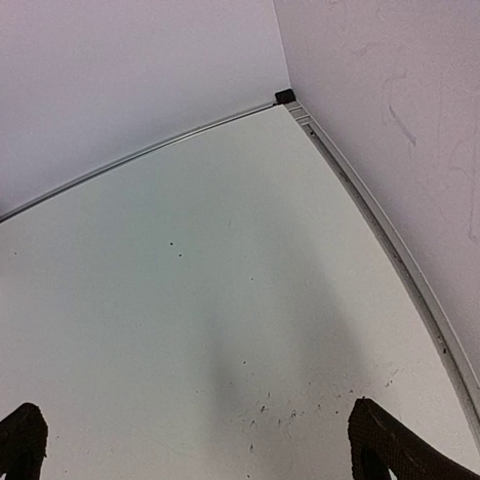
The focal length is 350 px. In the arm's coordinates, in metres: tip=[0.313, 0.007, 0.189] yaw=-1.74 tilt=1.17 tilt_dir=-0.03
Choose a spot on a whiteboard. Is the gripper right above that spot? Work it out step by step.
Whiteboard: pixel (195, 310)
Where the gripper would land: (279, 461)
Offset right in the image: about -0.067 m
Offset up in the image: about 0.151 m
Image right, in the arm's axes = (cos(yaw), sin(yaw)) = (cos(-1.74), sin(-1.74)) = (-0.168, -0.986)
Image up, in the arm's axes = (-sin(yaw), cos(yaw)) = (0.986, -0.168)
Move = offset right * image right + offset up * image up = -0.067 * (-0.168, -0.986) + 0.151 * (0.986, -0.168) = (0.160, 0.041) m
New position = tip + move = (0.313, 0.007) + (0.160, 0.041) = (0.473, 0.048) m
Distance to move = sqrt(0.160^2 + 0.041^2) = 0.165 m
Lined up (within 0.02 m)? 0.165 >= 0.02, so no
